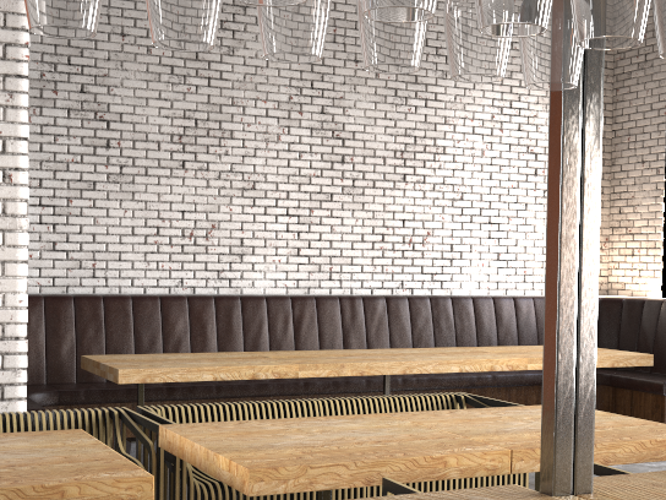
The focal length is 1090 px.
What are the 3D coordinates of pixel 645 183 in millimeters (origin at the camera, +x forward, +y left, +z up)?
(10384, -3003, 639)

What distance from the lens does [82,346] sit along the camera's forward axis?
805cm

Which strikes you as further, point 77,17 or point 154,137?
point 154,137

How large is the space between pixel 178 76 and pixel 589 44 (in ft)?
25.8

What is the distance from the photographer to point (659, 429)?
4379mm

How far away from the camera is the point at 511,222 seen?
10.3 metres

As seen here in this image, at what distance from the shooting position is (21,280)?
194 inches

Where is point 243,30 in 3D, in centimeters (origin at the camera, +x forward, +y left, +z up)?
(918, 75, 183)

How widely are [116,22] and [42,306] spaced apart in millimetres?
2360

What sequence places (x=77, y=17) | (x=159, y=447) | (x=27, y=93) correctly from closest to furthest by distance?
(x=77, y=17)
(x=159, y=447)
(x=27, y=93)

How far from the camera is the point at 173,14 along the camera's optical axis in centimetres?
133

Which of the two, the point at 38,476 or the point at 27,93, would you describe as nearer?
the point at 38,476

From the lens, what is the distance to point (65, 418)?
16.0ft

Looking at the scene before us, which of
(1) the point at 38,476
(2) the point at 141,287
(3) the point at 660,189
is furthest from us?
(3) the point at 660,189

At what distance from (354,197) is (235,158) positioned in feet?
3.78

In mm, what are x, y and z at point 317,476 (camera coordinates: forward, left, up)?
(3511, 50, -737)

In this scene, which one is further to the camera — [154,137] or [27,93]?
[154,137]

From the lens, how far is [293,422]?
444 cm

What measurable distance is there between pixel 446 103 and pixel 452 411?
5.59 metres

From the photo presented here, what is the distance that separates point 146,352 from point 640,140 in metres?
5.25

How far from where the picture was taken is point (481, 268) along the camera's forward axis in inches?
401

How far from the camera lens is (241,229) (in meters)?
9.17

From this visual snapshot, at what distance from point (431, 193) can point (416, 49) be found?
336 inches
